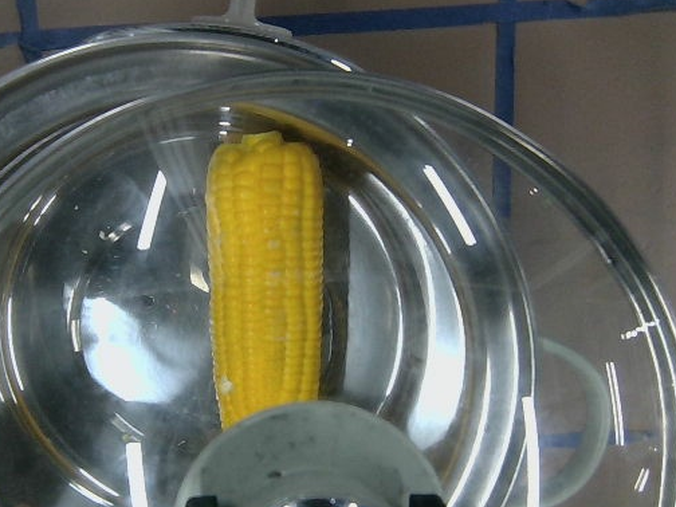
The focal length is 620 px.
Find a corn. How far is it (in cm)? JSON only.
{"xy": [266, 187], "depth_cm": 23.0}
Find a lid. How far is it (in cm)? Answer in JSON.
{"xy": [510, 337], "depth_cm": 22.2}
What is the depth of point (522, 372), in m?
0.22
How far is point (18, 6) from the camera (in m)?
0.30
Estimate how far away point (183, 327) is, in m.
0.27
